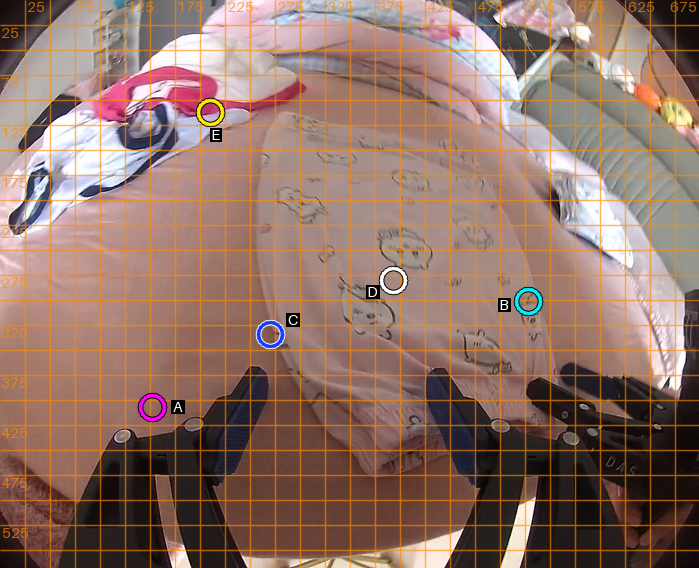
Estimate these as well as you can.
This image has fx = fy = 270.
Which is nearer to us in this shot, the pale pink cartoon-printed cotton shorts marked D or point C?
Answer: point C
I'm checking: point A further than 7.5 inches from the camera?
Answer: no
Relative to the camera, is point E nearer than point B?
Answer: no
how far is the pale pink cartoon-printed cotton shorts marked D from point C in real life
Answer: 3.4 inches
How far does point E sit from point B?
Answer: 17.2 inches
